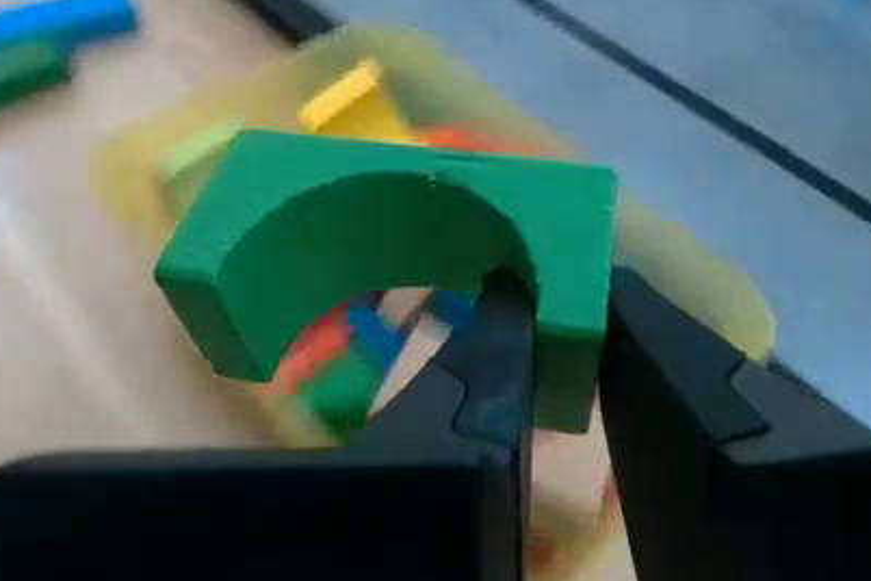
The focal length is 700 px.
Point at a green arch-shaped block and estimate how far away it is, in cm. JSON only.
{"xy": [330, 217], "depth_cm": 10.4}
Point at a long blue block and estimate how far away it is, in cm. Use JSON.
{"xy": [81, 18], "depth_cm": 32.9}
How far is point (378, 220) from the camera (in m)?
0.11
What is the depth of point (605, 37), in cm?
179.4
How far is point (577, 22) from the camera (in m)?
1.83
